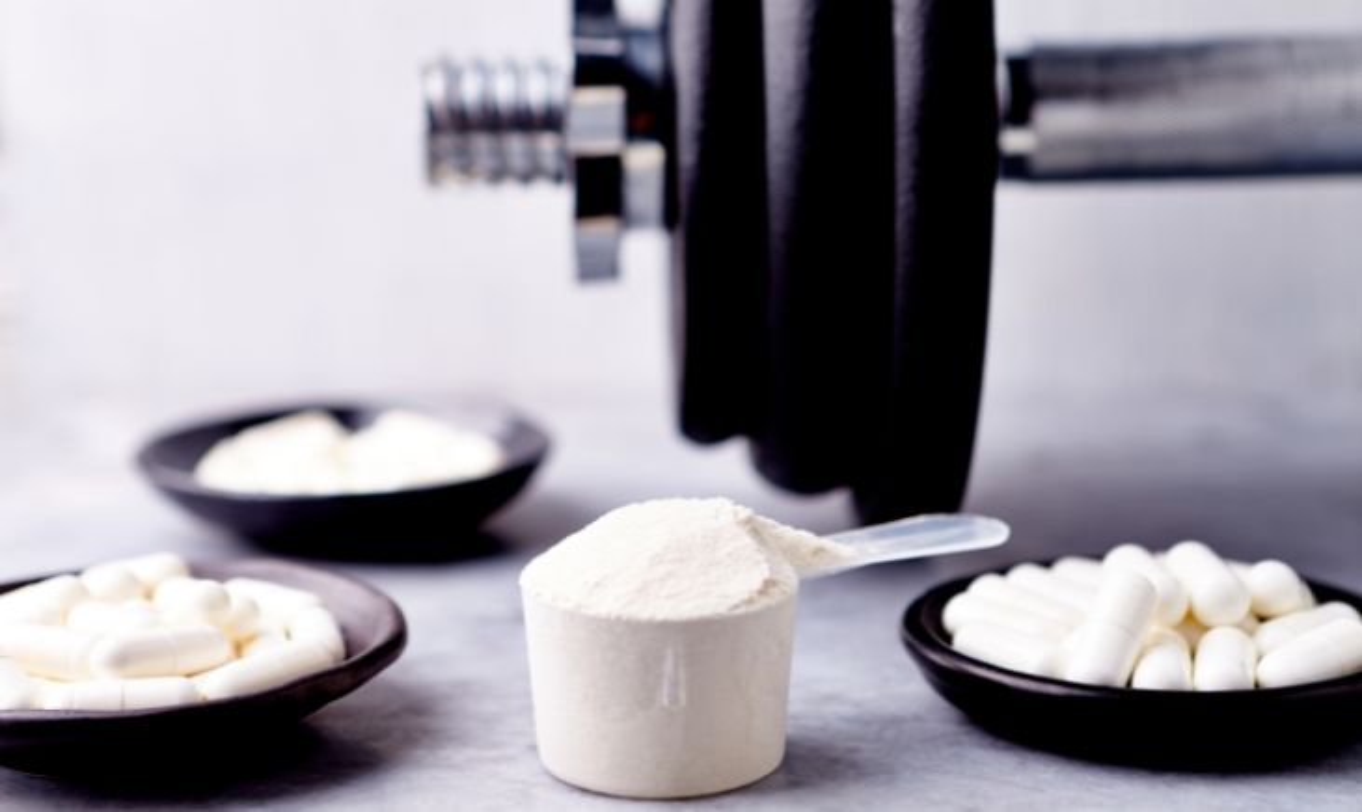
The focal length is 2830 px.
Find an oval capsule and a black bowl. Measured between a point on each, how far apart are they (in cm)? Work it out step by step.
Oval capsule: pixel (118, 693), depth ≈ 41.2 cm
Black bowl: pixel (351, 511), depth ≈ 55.7 cm
Offset in the image plane ≈ 2.7 cm
Depth offset = 55.7 − 41.2 = 14.5 cm
Straight-line distance = √(offset in the image plane² + depth offset²) = √(2.7² + 14.5²) = 14.7 cm
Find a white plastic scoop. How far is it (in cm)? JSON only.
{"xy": [913, 541], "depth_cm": 45.3}
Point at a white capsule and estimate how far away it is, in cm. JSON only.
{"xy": [263, 671], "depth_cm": 42.4}
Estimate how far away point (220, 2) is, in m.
0.76
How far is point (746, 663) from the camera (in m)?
0.41
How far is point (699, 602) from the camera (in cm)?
40.7
